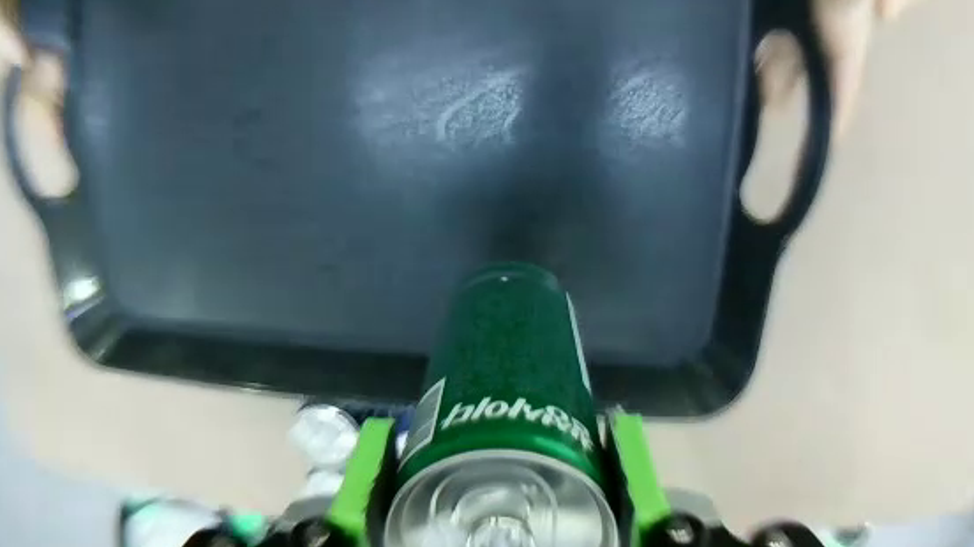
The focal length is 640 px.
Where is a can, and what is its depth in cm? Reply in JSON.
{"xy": [501, 532], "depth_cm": 12.8}
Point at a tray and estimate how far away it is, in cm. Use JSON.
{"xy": [387, 52], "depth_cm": 30.2}
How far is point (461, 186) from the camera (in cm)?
32.1
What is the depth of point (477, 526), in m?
0.127
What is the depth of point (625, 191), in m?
0.316
